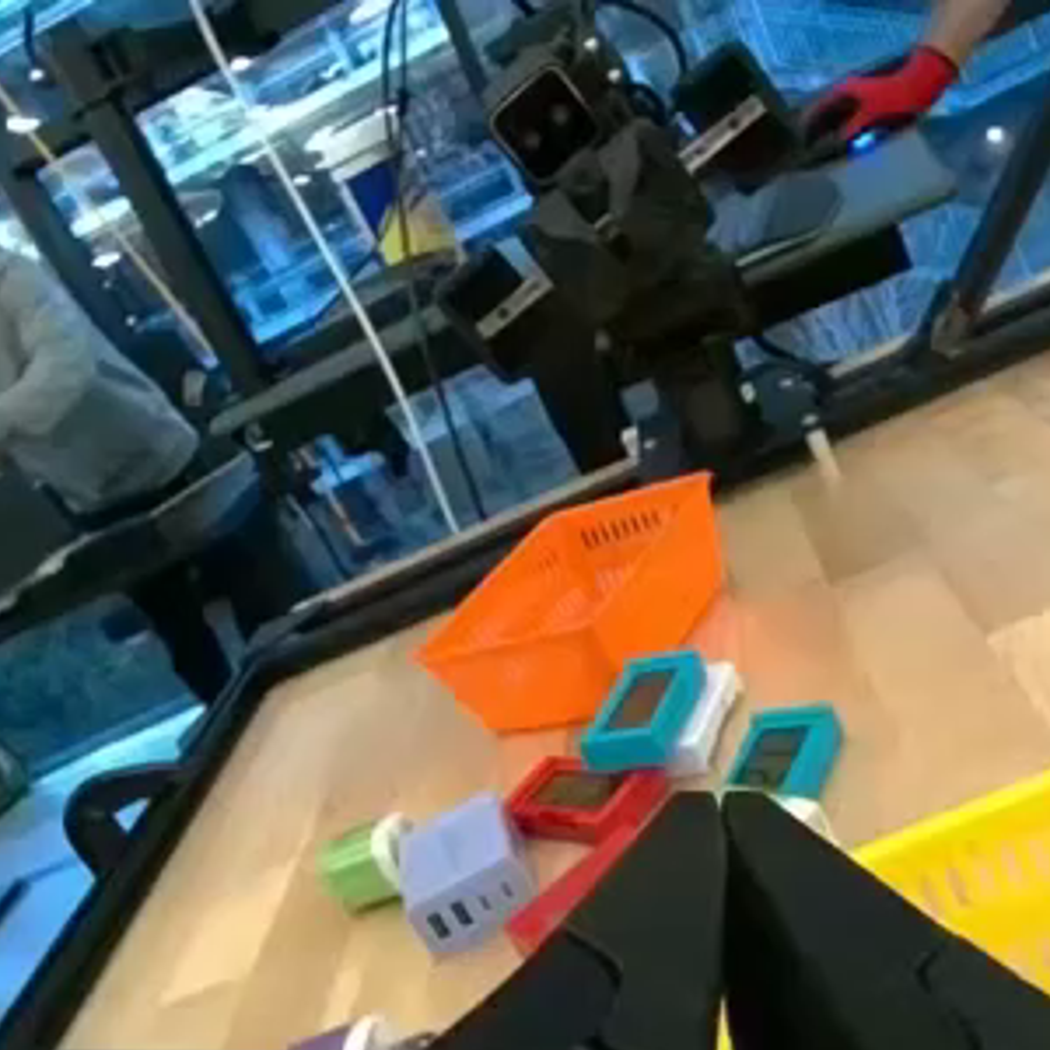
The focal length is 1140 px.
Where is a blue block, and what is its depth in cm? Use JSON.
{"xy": [467, 876], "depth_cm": 41.5}
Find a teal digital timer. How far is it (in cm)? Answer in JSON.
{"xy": [631, 736], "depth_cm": 44.0}
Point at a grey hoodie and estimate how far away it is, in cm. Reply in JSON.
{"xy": [15, 365], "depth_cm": 208.8}
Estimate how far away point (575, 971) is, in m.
0.068
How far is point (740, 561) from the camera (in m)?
0.627
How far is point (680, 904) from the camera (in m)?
0.079
